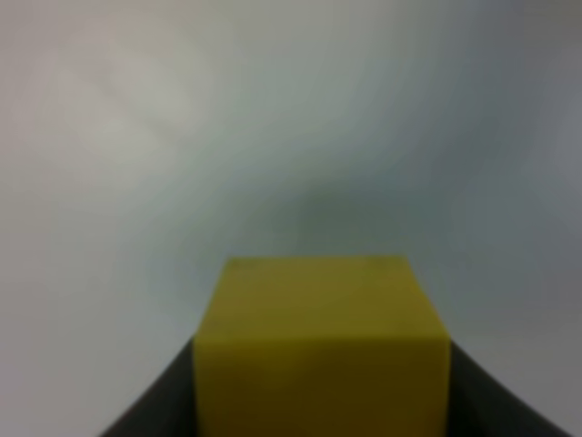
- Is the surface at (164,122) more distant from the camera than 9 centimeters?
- yes
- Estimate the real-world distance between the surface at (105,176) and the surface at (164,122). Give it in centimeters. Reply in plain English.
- The estimated distance from the surface at (164,122) to the surface at (105,176) is 2.5 centimeters.
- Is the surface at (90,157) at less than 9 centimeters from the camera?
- no
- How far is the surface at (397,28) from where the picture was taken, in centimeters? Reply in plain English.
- The surface at (397,28) appears at a camera distance of 16.4 centimeters.
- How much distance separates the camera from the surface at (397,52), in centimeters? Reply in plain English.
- The surface at (397,52) is at a depth of 16.6 centimeters.
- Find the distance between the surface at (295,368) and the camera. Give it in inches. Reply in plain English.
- The surface at (295,368) has a depth from the camera of 3.8 inches.
